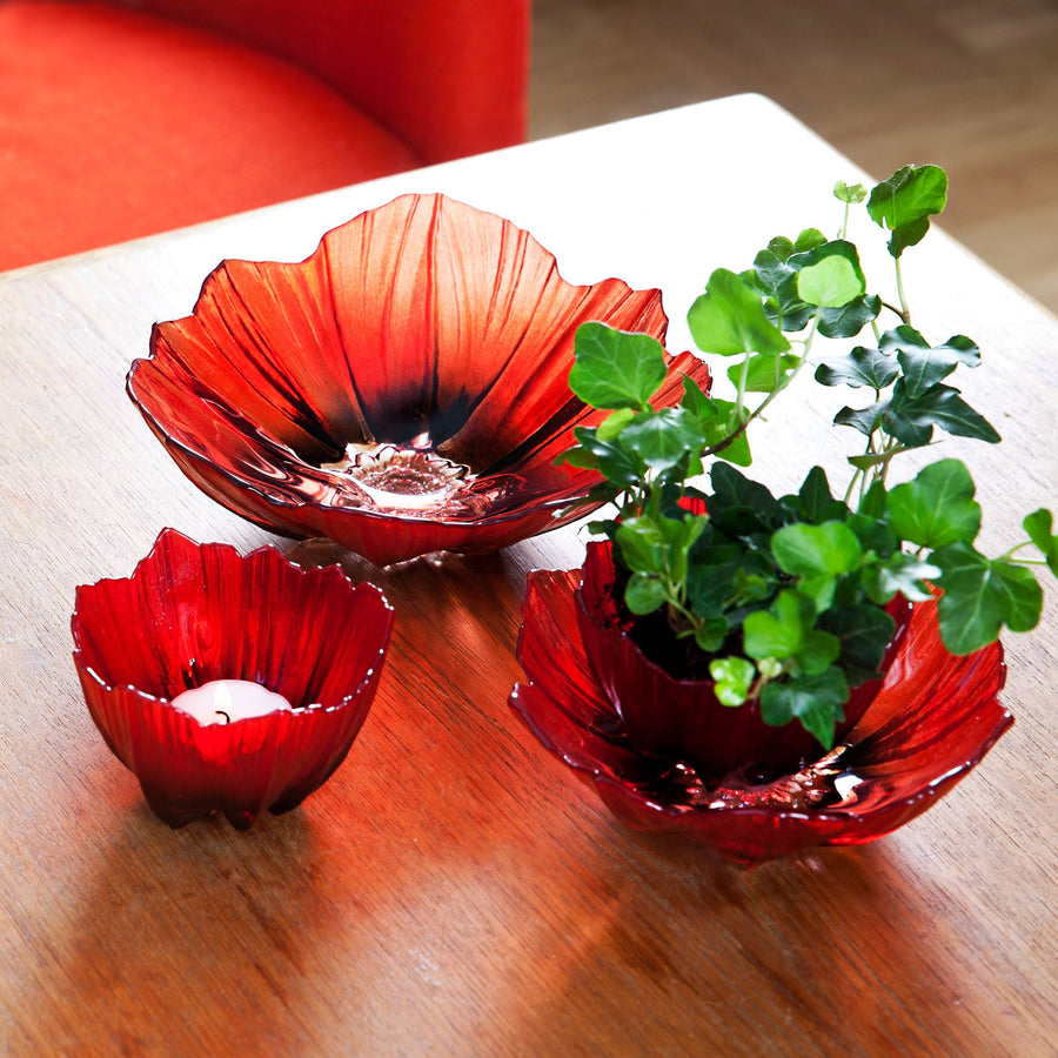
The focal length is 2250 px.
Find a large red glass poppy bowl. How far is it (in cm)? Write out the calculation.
Position in the image: (390, 383)
Opposite edges: (141, 407), (696, 360)
Size in pixels = √((696 − 141)² + (407 − 360)²) = 557 px
Actual size ≈ 22.5 cm
Depth = focal length × actual size / size in pixels = 2250 × 22.5 / 557 = 90.9 cm
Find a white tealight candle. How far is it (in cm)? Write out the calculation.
Position in the image: (229, 701)
Opposite edges: (173, 703), (287, 701)
Size in pixels = √((287 − 173)² + (703 − 701)²) = 114 px
Actual size ≈ 3.9 cm
Depth = focal length × actual size / size in pixels = 2250 × 3.9 / 114 = 77.0 cm
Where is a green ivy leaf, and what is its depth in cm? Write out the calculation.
Position in the image: (983, 597)
Opposite edges: (937, 582), (1038, 615)
Size in pixels = √((1038 − 937)² + (615 − 582)²) = 106 px
Actual size ≈ 3.2 cm
Depth = focal length × actual size / size in pixels = 2250 × 3.2 / 106 = 67.9 cm
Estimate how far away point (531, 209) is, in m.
1.083
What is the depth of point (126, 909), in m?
0.738
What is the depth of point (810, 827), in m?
0.714
